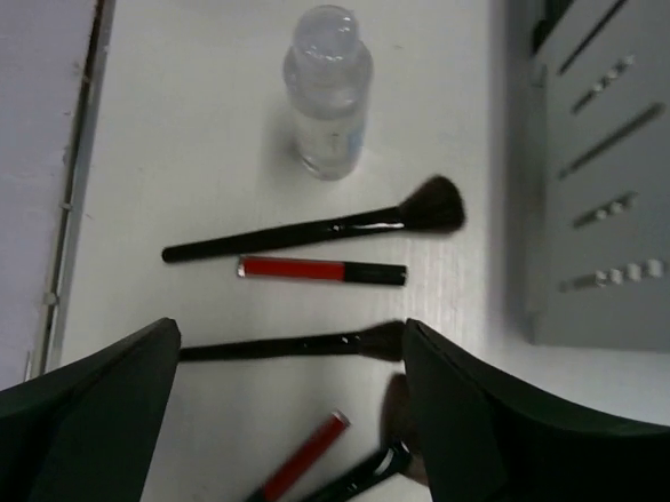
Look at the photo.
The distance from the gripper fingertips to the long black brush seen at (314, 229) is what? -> Around 5 in, I'd say.
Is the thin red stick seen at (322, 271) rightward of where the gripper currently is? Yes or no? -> Yes
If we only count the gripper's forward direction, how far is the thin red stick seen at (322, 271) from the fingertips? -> Close to 4 in.
